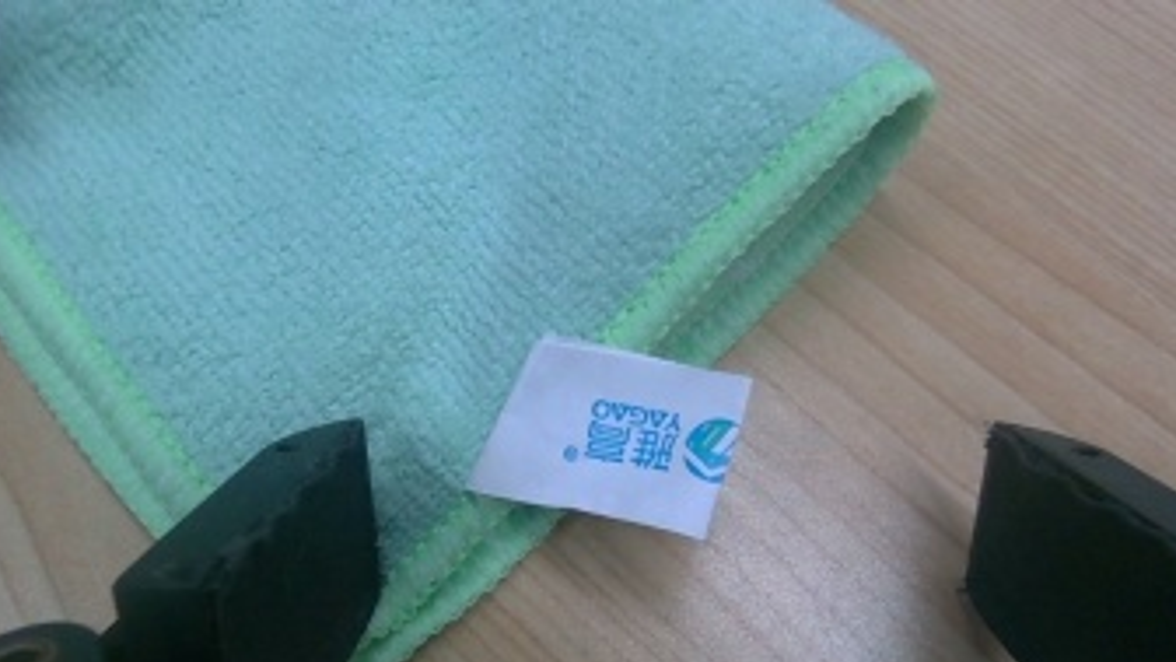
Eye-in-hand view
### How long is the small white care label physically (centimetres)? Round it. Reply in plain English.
The estimate for the length of the small white care label is 3 cm.

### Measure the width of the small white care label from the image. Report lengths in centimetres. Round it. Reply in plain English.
Width-wise, the small white care label comes in at 2 cm.

